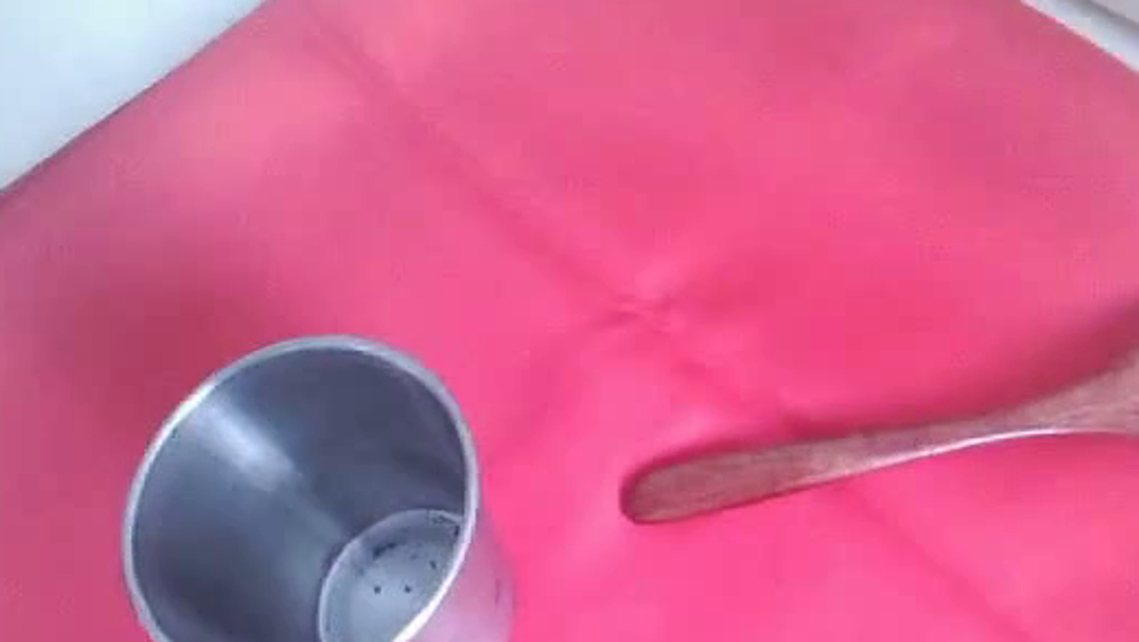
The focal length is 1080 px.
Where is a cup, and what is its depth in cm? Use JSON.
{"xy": [307, 542], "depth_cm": 29.1}
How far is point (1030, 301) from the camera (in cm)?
28.3
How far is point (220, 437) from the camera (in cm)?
24.8
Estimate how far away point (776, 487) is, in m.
0.28
